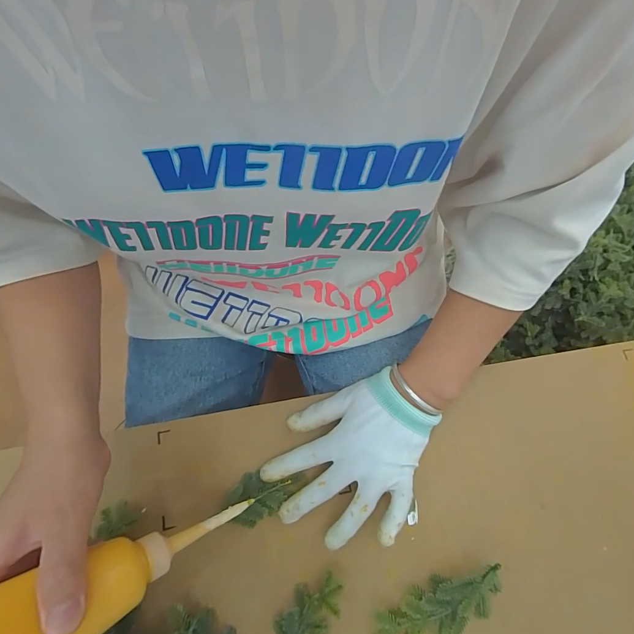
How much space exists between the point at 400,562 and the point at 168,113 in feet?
1.262

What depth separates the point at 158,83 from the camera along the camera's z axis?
18.8 cm

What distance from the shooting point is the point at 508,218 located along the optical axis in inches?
11.37

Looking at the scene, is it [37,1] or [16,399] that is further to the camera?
[16,399]

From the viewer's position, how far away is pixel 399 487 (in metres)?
0.302

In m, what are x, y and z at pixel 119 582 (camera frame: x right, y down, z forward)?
(-0.125, 0.168, 0.224)

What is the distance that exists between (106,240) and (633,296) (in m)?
0.806

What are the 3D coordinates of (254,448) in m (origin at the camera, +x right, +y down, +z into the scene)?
(-0.063, 0.135, 0.363)

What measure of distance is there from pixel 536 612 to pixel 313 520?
0.695 feet

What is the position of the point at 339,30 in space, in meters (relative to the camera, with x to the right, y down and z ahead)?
(0.011, -0.128, 0.170)

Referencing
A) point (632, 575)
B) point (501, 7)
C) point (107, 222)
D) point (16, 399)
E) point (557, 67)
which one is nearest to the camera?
point (501, 7)

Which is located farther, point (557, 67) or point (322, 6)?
point (557, 67)

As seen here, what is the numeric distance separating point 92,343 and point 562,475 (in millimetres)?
456

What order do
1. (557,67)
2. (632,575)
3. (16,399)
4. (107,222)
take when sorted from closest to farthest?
1. (557,67)
2. (107,222)
3. (632,575)
4. (16,399)

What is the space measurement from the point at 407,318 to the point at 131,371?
325 mm

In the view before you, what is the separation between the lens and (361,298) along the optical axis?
0.362 m

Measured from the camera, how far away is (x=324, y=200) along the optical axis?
239mm

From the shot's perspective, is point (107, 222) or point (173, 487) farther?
point (173, 487)

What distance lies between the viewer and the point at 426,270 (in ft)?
1.339

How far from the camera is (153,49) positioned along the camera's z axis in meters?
0.177

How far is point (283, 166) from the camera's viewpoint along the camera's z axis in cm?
22.5

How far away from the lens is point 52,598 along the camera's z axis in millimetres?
195

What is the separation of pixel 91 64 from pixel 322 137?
0.368 feet
